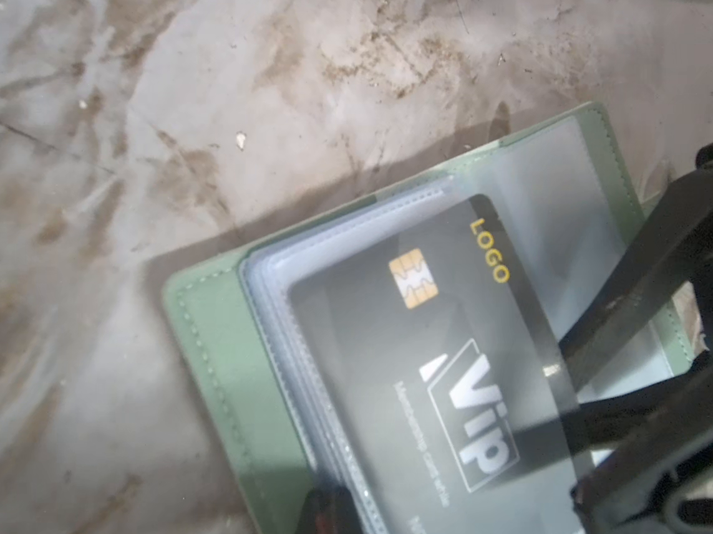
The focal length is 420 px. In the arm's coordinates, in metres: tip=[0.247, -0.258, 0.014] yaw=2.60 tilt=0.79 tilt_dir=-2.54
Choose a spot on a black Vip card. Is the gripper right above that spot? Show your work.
Black Vip card: pixel (424, 324)
Where the gripper would land: (312, 514)
Offset right in the picture: about 0.018 m
Offset up in the picture: about 0.040 m
Picture right, in the arm's axes = (cos(yaw), sin(yaw)) = (cos(2.60), sin(2.60)) = (-0.857, 0.516)
Picture up, in the arm's axes = (-sin(yaw), cos(yaw)) = (-0.516, -0.857)
Move = offset right * picture right + offset up * picture up = 0.018 * (-0.857, 0.516) + 0.040 * (-0.516, -0.857) = (-0.036, -0.025) m
Goal = tip + move = (0.247, -0.258) + (-0.036, -0.025) = (0.211, -0.283) m
Distance to move = sqrt((-0.036)^2 + (-0.025)^2) = 0.044 m
Lined up (within 0.02 m)? 0.044 >= 0.02, so no
